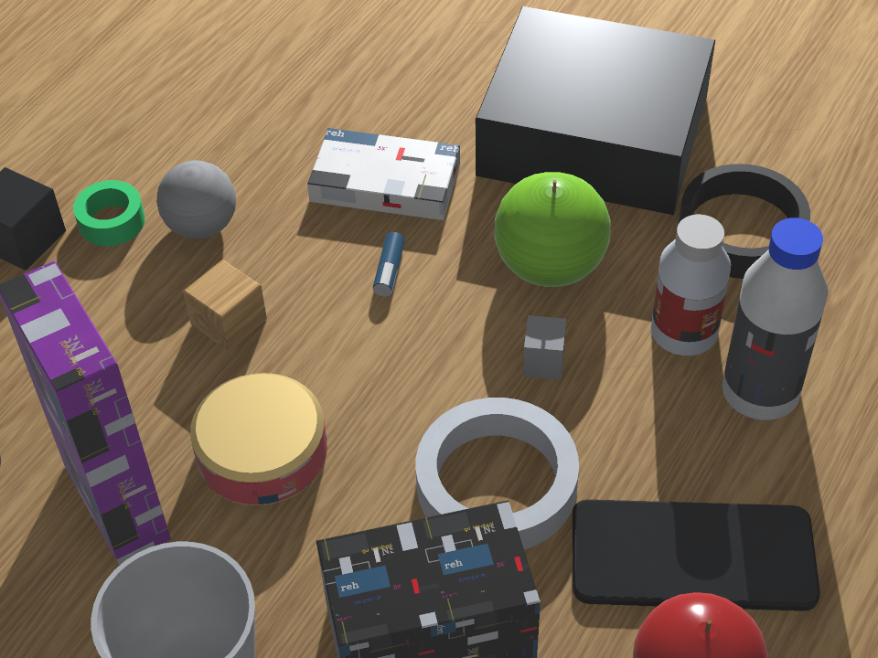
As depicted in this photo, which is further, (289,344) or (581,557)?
(289,344)

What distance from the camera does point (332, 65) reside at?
122.5cm

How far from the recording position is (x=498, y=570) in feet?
2.74

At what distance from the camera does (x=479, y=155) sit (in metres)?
1.12

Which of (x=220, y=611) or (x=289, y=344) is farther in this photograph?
(x=289, y=344)

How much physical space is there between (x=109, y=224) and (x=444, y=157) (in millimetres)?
251

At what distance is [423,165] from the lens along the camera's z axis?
1.12 m

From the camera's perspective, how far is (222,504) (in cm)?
96.0

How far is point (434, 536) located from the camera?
849 mm

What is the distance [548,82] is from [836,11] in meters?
0.30

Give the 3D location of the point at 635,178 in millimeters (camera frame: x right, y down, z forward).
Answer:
(142, -109, 1093)

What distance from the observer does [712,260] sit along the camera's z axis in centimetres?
96.8

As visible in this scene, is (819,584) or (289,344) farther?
(289,344)

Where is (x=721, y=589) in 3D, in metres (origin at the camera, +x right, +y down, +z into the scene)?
(0.169, 0.156, 0.904)

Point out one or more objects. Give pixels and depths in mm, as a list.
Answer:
- battery (389,264): 1067 mm
- phone (693,553): 920 mm

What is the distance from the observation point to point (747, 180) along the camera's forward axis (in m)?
1.11

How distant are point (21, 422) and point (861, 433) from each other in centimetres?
55.3

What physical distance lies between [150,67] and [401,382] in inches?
15.25
